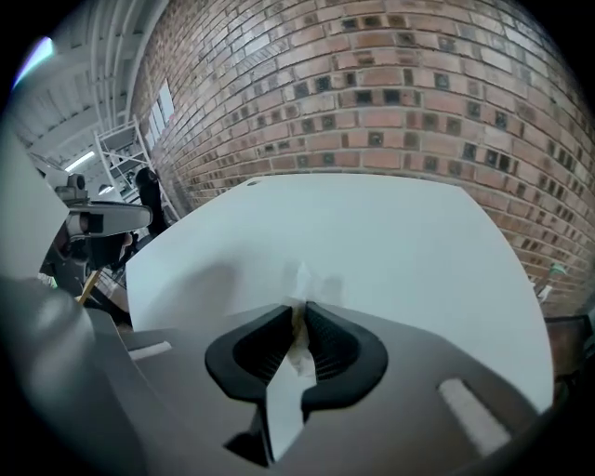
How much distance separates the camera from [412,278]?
0.119 meters

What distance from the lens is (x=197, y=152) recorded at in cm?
71.6

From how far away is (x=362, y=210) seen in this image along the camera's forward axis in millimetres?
234

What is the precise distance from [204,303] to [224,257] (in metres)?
0.075

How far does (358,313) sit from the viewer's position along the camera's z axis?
11.8 cm

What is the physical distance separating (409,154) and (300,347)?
0.495 m

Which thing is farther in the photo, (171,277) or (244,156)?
(244,156)

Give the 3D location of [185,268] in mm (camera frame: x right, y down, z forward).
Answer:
(-188, 57, 192)

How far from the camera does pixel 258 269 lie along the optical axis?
170 mm

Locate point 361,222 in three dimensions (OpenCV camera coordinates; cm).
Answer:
(9.9, -1.8, 20.8)

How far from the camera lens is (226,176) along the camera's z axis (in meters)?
0.727

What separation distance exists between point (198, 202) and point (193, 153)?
51.0 centimetres

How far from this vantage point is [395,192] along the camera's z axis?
271mm

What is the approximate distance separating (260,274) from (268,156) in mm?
532

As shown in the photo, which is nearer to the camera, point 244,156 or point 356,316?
point 356,316

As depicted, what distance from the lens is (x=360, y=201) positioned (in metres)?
0.262

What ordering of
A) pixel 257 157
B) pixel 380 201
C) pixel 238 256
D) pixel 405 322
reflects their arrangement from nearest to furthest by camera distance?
pixel 405 322 < pixel 238 256 < pixel 380 201 < pixel 257 157

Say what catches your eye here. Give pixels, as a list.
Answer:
- white tissue (304, 279)
